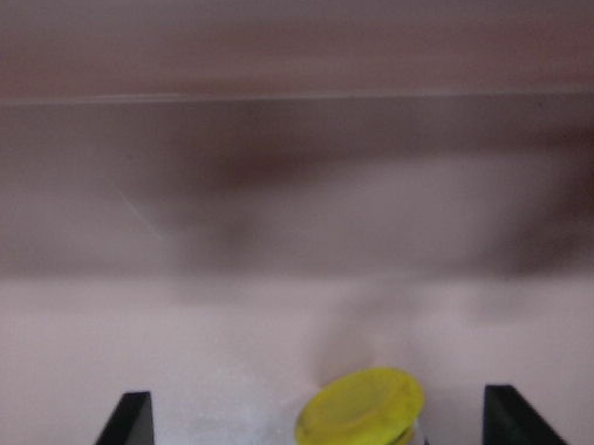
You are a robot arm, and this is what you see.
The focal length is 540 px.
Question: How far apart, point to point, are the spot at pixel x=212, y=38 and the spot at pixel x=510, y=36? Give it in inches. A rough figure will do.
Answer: approx. 2 inches

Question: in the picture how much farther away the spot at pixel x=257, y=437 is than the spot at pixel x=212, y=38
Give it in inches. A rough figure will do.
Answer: approx. 4 inches

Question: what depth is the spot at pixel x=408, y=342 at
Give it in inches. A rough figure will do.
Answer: approx. 7 inches

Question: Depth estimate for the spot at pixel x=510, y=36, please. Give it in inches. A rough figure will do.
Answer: approx. 4 inches

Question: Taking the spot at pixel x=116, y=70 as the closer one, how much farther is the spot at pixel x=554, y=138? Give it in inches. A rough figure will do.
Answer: approx. 2 inches

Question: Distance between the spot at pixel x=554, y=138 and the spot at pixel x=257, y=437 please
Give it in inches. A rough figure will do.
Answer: approx. 5 inches

